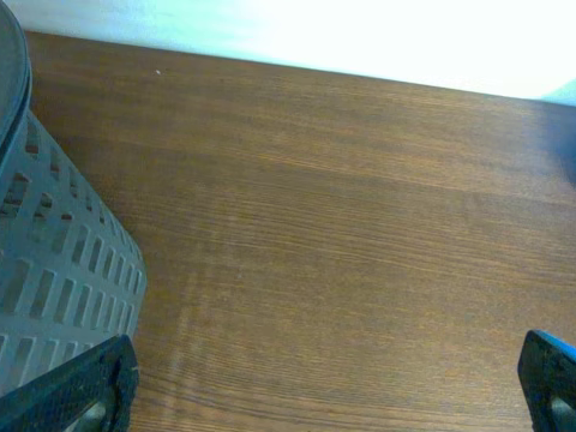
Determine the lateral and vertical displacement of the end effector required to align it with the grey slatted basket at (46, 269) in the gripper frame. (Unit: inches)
6.4 left, 2.0 down
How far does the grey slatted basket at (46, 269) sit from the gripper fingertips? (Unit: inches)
8.1
